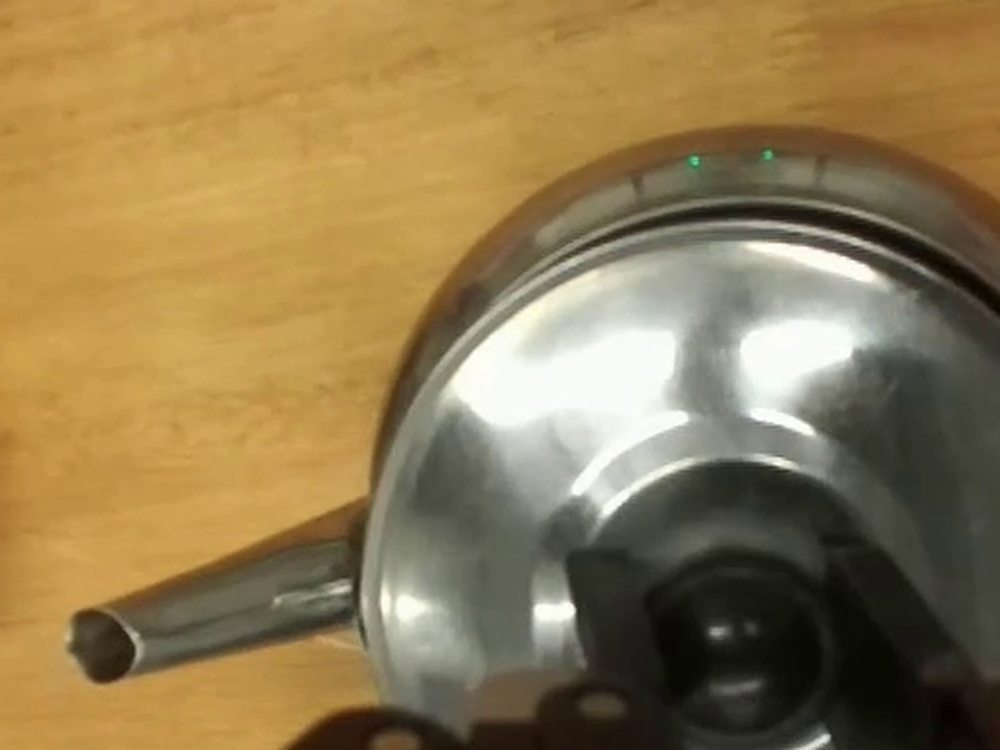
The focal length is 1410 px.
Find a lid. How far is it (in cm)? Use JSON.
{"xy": [987, 469], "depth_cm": 17.6}
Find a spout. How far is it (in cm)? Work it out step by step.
Position in the image: (222, 596)
Edge pixels: (212, 562), (247, 650)
Size in pixels = √((247 - 212)² + (650 - 562)²) = 95 px
True size ≈ 1.5 cm
Depth = focal length · true size / size in pixels = 1410 · 1.5 / 95 = 22.3 cm
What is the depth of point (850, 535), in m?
0.172
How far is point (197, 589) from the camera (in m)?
0.218
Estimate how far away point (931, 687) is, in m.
0.139
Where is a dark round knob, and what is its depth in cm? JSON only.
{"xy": [740, 642], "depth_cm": 16.4}
